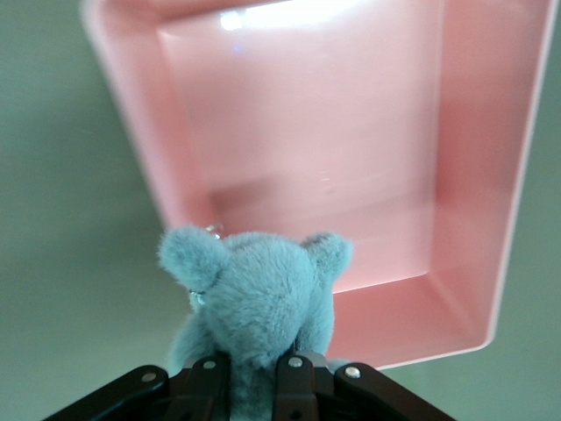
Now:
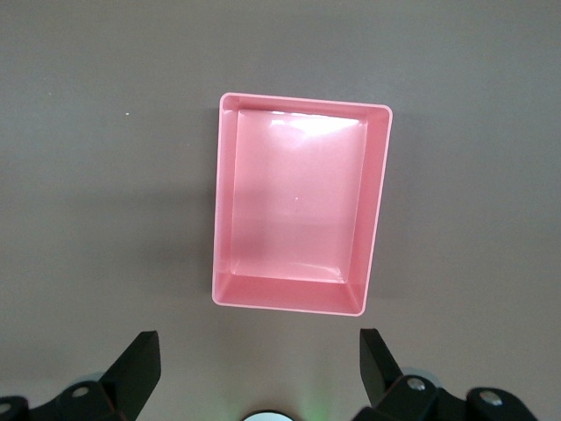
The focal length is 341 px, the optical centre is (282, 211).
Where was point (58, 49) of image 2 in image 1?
out of view
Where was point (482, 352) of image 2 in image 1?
out of view
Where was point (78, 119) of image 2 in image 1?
out of view
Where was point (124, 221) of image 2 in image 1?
[40, 290]
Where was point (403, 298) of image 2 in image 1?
[515, 268]
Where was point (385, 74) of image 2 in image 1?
out of view
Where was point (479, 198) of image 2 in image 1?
out of view
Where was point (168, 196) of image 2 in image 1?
[94, 232]
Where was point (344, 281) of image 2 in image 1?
[425, 269]
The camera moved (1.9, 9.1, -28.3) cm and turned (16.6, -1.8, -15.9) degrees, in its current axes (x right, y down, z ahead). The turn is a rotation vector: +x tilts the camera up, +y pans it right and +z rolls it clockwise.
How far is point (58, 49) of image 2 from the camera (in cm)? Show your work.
Match in image 1: out of view, so can't triangulate
Estimated depth ~ 55.2 cm
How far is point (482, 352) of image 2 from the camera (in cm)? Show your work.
Match in image 1: out of view, so can't triangulate
Estimated depth ~ 65.1 cm
